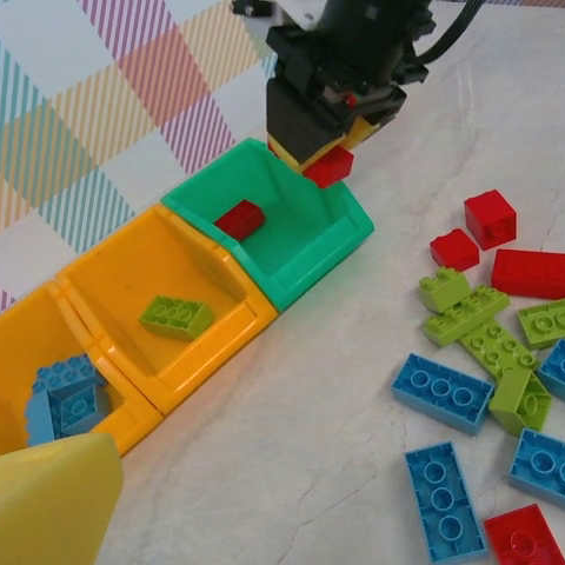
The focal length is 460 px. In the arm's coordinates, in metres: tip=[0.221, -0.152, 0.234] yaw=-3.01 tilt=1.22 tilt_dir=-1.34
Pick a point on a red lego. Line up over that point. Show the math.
Red lego: pixel (522, 538)
Going straight down, the gripper lands: below the picture
Gap right in the picture ≈ 0.043 m
Gap up in the picture ≈ 0.031 m
Picture right, in the arm's axes = (cos(yaw), sin(yaw)) = (cos(-3.01), sin(-3.01)) = (-0.991, -0.131)
Picture up, in the arm's axes = (-sin(yaw), cos(yaw)) = (0.131, -0.991)
Move = gap right × picture right + gap up × picture up = 0.043 × (-0.991, -0.131) + 0.031 × (0.131, -0.991) = (-0.039, -0.036) m
Goal = tip + move = (0.221, -0.152) + (-0.039, -0.036) = (0.182, -0.188) m
Length of the move = √((-0.039)² + (-0.036)²) = 0.053 m
Lined up already (within 0.02 m)? 0.053 ≥ 0.02, so no
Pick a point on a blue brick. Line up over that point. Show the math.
Blue brick: pixel (451, 397)
Going straight down, the gripper lands: below the picture
Gap right in the picture ≈ 0.018 m
Gap up in the picture ≈ 0.123 m
Picture right, in the arm's axes = (cos(yaw), sin(yaw)) = (cos(-3.01), sin(-3.01)) = (-0.991, -0.131)
Picture up, in the arm's axes = (-sin(yaw), cos(yaw)) = (0.131, -0.991)
Move = gap right × picture right + gap up × picture up = 0.018 × (-0.991, -0.131) + 0.123 × (0.131, -0.991) = (-0.002, -0.124) m
Goal = tip + move = (0.221, -0.152) + (-0.002, -0.124) = (0.219, -0.276) m
Length of the move = √((-0.002)² + (-0.124)²) = 0.124 m
Lined up already (within 0.02 m)? 0.124 ≥ 0.02, so no
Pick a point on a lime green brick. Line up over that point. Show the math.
Lime green brick: pixel (443, 328)
Going straight down, the gripper lands: below the picture
Gap right in the picture ≈ 0.022 m
Gap up in the picture ≈ 0.174 m
Picture right, in the arm's axes = (cos(yaw), sin(yaw)) = (cos(-3.01), sin(-3.01)) = (-0.991, -0.131)
Picture up, in the arm's axes = (-sin(yaw), cos(yaw)) = (0.131, -0.991)
Move = gap right × picture right + gap up × picture up = 0.022 × (-0.991, -0.131) + 0.174 × (0.131, -0.991) = (0.001, -0.175) m
Goal = tip + move = (0.221, -0.152) + (0.001, -0.175) = (0.222, -0.327) m
Length of the move = √(0.001² + (-0.175)²) = 0.175 m
Lined up already (within 0.02 m)? 0.175 ≥ 0.02, so no
